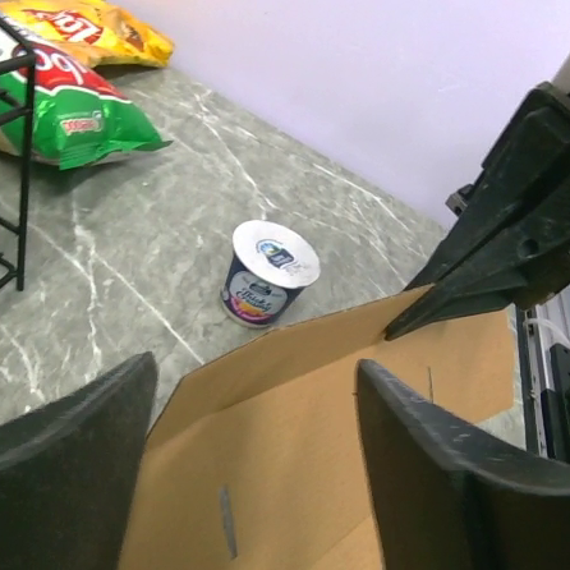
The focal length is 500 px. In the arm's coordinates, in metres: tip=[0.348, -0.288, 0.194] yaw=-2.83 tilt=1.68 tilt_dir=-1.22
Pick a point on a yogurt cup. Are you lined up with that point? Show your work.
Yogurt cup: at (276, 265)
Spot straight below the gripper: (141, 568)
Error right in the image ~ 0.049 m
Error up in the image ~ 0.201 m
Image right, in the arm's axes = (cos(yaw), sin(yaw)) = (cos(-2.83), sin(-2.83)) = (-0.952, -0.307)
Image up, in the arm's axes = (-sin(yaw), cos(yaw)) = (0.307, -0.952)
Move = error right * image right + error up * image up = 0.049 * (-0.952, -0.307) + 0.201 * (0.307, -0.952) = (0.015, -0.206) m
Target = tip + move = (0.348, -0.288) + (0.015, -0.206) = (0.363, -0.494) m
Distance to move = sqrt(0.015**2 + (-0.206)**2) = 0.207 m
Lined up (within 0.02 m)? 0.207 >= 0.02, so no
